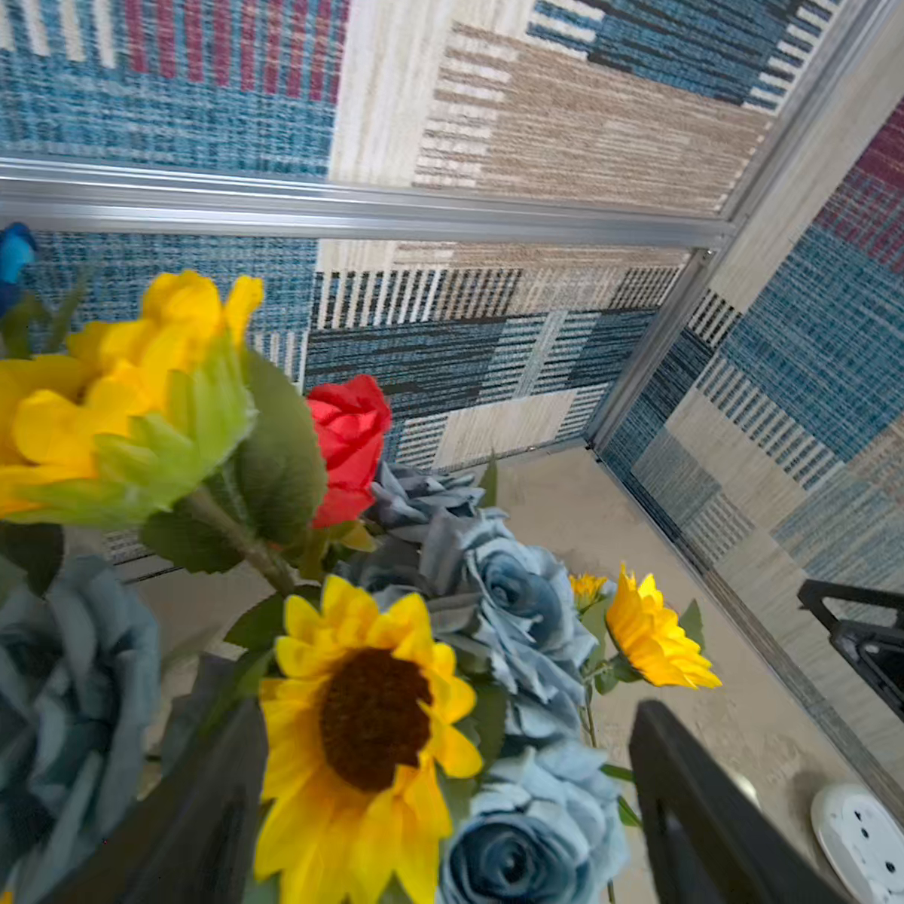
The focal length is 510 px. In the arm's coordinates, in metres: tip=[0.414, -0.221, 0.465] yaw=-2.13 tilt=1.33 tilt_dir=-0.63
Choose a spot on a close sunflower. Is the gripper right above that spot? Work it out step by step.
Close sunflower: pixel (82, 438)
Where the gripper would land: (410, 808)
Offset right in the image ≈ -0.083 m
Offset up in the image ≈ 0.039 m
Image right, in the arm's axes = (cos(yaw), sin(yaw)) = (cos(-2.13), sin(-2.13)) = (-0.531, -0.848)
Image up, in the arm's axes = (-sin(yaw), cos(yaw)) = (0.848, -0.531)
Move = offset right · image right + offset up · image up = -0.083 · (-0.531, -0.848) + 0.039 · (0.848, -0.531) = (0.077, 0.050) m
Goal = tip + move = (0.414, -0.221) + (0.077, 0.050) = (0.491, -0.171) m
Distance to move = √(0.077² + 0.050²) = 0.092 m
Lined up (within 0.02 m)? 0.092 ≥ 0.02, so no
